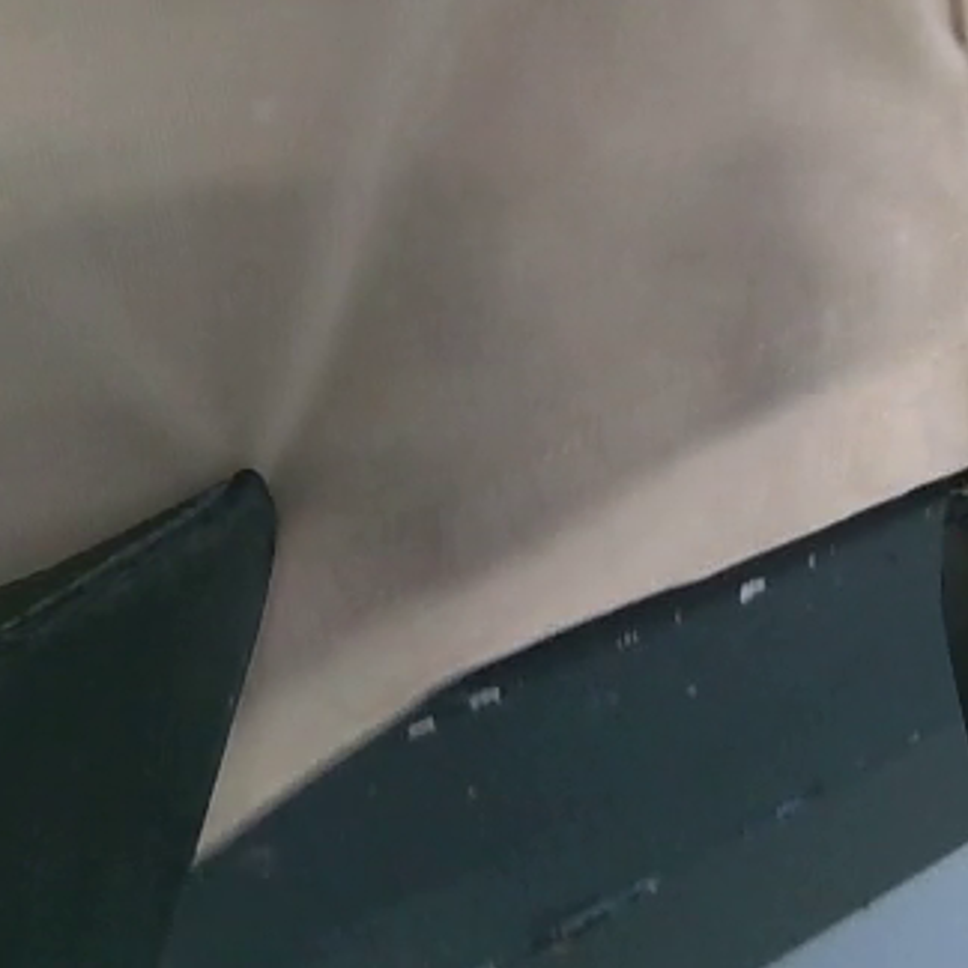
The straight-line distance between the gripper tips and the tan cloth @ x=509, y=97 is 2.1 in.
